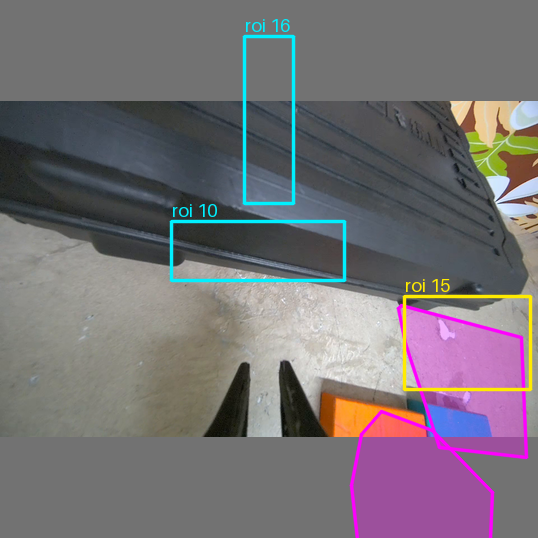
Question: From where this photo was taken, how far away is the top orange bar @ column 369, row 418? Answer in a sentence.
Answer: Its depth is about 12.9 cm.

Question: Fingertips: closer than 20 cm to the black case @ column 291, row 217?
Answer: yes

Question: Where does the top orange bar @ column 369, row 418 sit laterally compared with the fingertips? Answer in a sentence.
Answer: That's 6.9 cm to the right.

